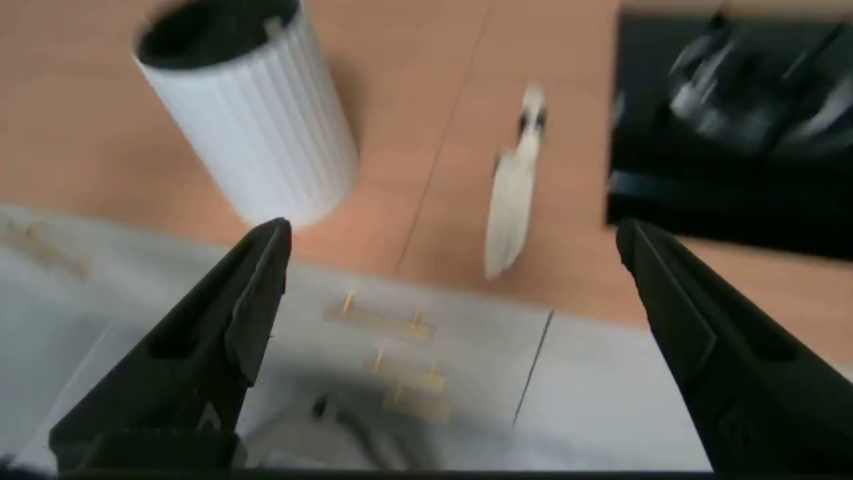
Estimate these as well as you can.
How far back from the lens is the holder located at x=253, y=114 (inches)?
about 14.0 inches

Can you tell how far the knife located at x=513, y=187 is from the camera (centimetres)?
about 42.6 centimetres

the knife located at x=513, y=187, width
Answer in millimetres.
about 41 millimetres

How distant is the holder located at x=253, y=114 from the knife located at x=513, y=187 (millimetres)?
about 245 millimetres

